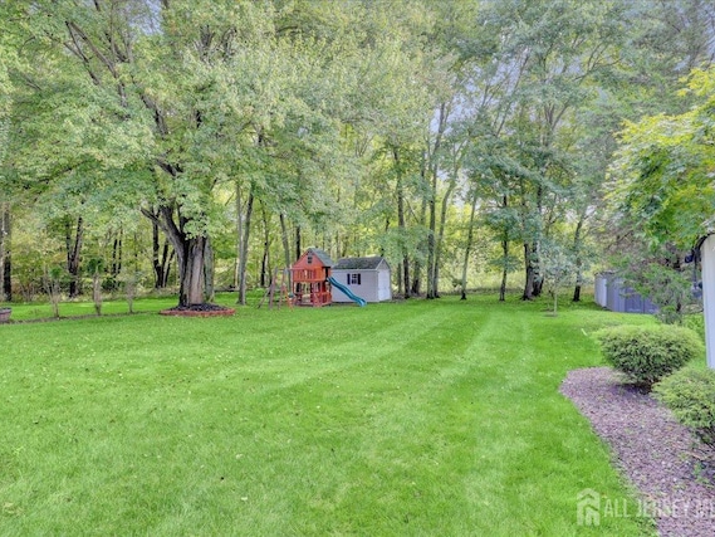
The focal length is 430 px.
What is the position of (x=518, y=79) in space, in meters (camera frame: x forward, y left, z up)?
(20.63, -7.50, 8.82)

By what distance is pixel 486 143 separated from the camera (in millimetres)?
20205

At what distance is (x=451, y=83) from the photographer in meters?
21.5

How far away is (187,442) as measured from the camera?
13.0ft

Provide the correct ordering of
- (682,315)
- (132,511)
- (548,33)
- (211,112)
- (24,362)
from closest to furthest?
1. (132,511)
2. (24,362)
3. (682,315)
4. (211,112)
5. (548,33)

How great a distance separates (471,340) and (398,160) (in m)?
15.3

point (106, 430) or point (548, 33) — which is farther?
point (548, 33)

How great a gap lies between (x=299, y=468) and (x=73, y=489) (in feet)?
5.40

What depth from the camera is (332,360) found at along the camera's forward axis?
24.7 ft

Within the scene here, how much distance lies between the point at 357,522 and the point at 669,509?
81.7 inches

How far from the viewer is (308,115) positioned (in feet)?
38.6

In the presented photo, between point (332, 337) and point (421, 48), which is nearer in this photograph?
point (332, 337)

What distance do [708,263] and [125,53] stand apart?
15280 millimetres

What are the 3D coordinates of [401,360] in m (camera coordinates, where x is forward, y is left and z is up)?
(7.65, -0.76, -1.61)

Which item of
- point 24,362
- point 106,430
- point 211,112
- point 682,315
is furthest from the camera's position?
point 211,112

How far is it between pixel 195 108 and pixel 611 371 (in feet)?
38.0

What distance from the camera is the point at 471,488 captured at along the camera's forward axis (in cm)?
325

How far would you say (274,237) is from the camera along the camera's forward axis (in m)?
30.9

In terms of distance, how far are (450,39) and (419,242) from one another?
954cm

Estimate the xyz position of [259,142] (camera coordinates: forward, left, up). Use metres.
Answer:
(14.66, 3.34, 4.28)

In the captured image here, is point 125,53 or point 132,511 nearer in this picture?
point 132,511

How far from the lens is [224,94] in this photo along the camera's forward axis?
412 inches

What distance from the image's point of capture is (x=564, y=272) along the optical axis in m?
17.4
